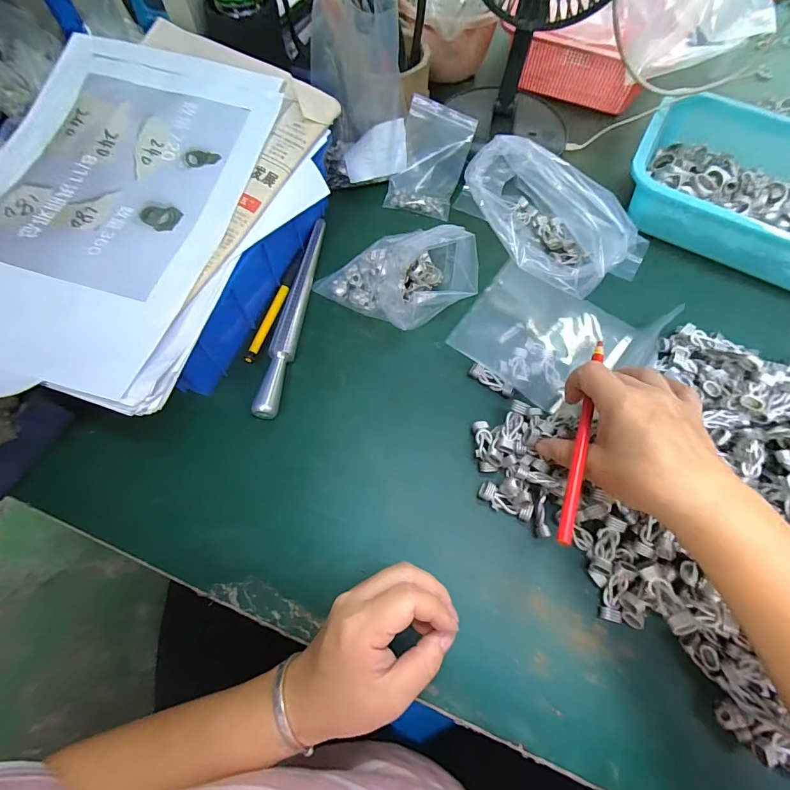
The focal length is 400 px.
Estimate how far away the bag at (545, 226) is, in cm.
40.4
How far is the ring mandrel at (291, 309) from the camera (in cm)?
39.8
